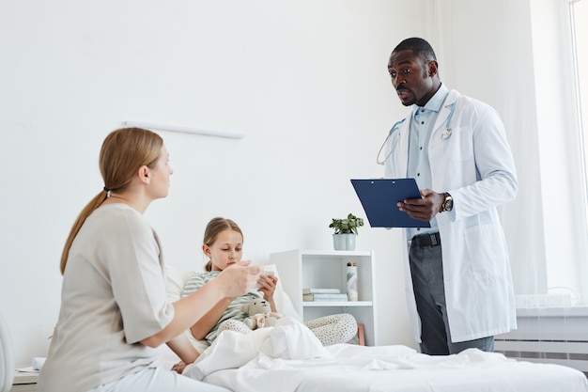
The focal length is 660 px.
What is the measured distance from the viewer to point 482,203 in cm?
223

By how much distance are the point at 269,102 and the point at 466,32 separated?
1.36m

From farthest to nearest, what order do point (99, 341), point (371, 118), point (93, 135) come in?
1. point (371, 118)
2. point (93, 135)
3. point (99, 341)

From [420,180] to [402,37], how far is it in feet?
7.17

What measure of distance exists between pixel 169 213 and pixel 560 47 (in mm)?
2381

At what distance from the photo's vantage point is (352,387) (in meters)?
1.59

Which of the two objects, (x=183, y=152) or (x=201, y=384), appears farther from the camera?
(x=183, y=152)

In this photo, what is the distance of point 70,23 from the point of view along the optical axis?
3.32 metres

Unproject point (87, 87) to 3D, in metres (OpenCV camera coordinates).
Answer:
(-1.04, -0.55, 3.33)

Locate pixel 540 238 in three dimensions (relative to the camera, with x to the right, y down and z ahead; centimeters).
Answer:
(131, 22, 350)

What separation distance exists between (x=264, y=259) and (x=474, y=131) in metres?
1.69

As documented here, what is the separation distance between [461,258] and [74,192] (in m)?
1.94

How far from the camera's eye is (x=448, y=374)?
1.74m

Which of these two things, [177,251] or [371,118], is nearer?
[177,251]

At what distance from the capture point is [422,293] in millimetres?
2396

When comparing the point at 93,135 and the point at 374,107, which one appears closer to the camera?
the point at 93,135

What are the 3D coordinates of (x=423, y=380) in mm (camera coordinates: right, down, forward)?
(324, 462, 1654)

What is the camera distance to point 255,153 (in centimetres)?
377

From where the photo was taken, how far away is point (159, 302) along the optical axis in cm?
152

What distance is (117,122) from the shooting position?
3383 millimetres

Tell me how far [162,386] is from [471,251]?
1.18m

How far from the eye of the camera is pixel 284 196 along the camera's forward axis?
12.6 ft

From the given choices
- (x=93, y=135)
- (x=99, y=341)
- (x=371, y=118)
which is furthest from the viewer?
(x=371, y=118)
